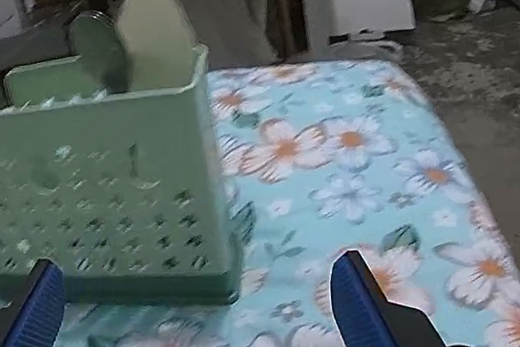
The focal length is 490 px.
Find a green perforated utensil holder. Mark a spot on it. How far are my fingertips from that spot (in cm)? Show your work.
Where the fingertips would meet: pixel (197, 279), depth ≈ 12.9 cm
Green perforated utensil holder: pixel (108, 187), depth ≈ 25.2 cm
Ahead = object depth - fingertip depth = 25.2 - 12.9 = 12.3 cm
Right of the fingertips ≈ -4.5 cm
Down from the fingertips ≈ -1.4 cm
Total distance = √(ahead² + right² + down²) = √(12.3² + (-4.5)² + (-1.4)²) = 13.2 cm
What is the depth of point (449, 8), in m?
1.77
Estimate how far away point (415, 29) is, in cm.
180.3
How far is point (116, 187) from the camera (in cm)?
25.1
